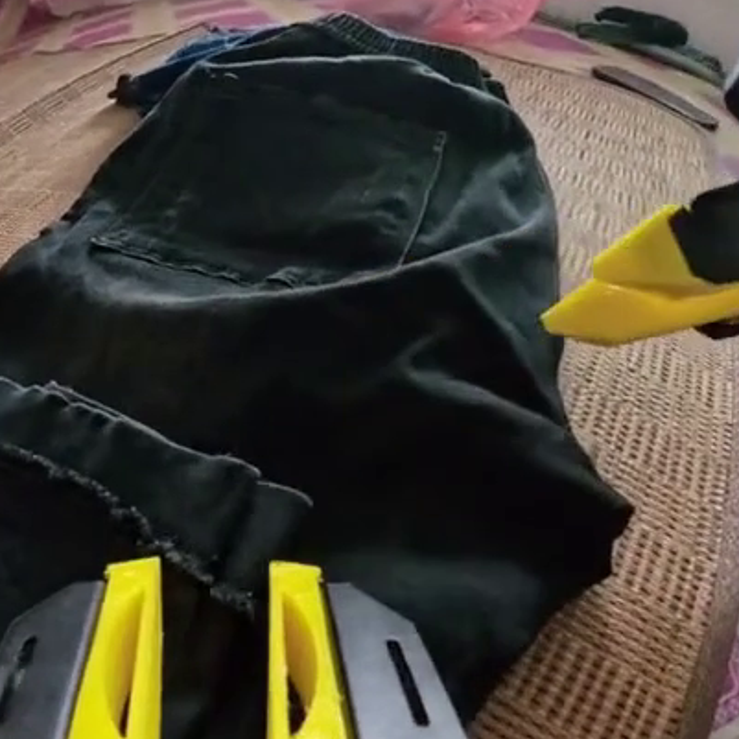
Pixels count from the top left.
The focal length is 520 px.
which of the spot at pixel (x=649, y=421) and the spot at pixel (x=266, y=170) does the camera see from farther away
spot at pixel (x=266, y=170)
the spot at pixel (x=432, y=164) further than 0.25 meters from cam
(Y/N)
Y
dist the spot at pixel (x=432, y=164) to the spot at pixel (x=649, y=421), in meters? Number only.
0.268
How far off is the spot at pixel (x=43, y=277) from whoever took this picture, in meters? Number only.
0.345
